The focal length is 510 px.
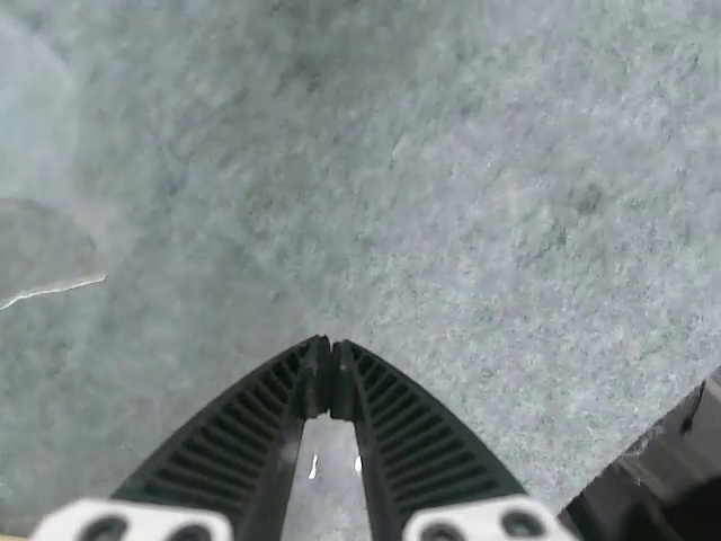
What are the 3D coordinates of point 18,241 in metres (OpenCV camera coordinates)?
(-0.149, -0.012, 0.214)

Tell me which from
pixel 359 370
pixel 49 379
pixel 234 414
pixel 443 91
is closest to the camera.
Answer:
pixel 234 414

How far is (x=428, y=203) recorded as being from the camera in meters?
0.217

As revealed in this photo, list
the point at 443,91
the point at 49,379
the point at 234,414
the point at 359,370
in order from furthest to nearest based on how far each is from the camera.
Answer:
the point at 49,379 → the point at 443,91 → the point at 359,370 → the point at 234,414

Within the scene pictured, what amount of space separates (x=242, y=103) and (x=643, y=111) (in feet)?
0.541

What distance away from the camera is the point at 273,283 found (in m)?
0.222

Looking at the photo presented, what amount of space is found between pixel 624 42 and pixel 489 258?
10.2cm

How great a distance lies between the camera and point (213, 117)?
0.206 metres

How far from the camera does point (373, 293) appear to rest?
225 mm

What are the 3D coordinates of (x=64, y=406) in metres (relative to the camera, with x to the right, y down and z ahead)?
(-0.139, 0.061, 0.231)

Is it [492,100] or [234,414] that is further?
[492,100]

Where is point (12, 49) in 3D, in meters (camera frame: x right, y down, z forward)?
(-0.141, -0.087, 0.198)

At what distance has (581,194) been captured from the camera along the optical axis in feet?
0.717

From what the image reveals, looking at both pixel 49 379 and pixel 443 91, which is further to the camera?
pixel 49 379

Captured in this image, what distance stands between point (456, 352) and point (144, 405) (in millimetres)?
145

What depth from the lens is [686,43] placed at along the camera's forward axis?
0.676 ft

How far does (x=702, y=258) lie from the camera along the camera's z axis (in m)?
0.227

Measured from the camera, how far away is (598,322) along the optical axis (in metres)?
0.232

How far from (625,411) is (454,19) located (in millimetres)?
193

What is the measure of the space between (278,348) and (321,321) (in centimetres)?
2.3

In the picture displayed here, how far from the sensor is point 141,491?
7.9 cm

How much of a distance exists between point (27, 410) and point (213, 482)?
200 millimetres

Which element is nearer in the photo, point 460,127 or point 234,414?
point 234,414
